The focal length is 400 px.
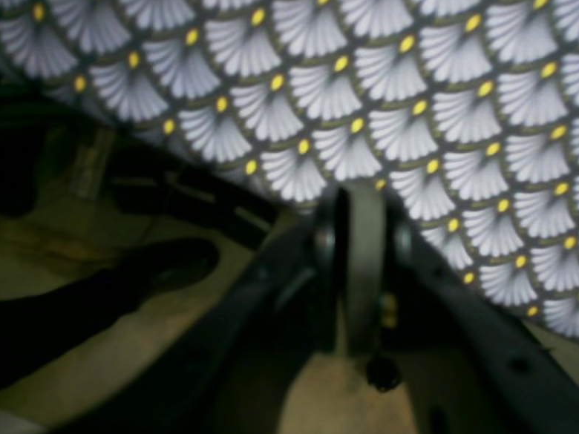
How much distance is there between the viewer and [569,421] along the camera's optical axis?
0.05 metres

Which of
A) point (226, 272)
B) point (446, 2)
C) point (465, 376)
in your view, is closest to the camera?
point (465, 376)

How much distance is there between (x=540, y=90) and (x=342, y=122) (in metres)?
0.09

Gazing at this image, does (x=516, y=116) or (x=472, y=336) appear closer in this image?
(x=472, y=336)

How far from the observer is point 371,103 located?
0.17 meters

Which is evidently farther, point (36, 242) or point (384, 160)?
point (36, 242)

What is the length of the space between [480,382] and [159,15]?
0.592ft

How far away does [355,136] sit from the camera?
178 millimetres

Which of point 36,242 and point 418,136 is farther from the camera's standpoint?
point 36,242

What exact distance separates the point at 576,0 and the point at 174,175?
2.965ft

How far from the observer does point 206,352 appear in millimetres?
69

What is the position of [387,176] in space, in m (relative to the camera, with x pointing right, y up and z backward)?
(0.045, 0.018, -0.180)

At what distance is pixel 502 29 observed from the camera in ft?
0.52

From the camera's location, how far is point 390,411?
3.526 feet

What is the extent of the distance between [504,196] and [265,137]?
0.368ft

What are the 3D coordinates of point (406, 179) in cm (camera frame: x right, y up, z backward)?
(5.4, 1.7, -17.9)

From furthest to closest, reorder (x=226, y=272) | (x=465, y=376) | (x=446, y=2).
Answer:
(x=226, y=272) → (x=446, y=2) → (x=465, y=376)

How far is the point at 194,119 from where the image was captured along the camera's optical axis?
0.19 meters

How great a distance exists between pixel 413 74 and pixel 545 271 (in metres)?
0.11

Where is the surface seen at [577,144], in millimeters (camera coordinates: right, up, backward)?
(128, 33, -163)

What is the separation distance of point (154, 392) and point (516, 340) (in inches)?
2.32

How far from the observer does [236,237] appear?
1.00 meters

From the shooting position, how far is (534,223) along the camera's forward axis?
0.17 m
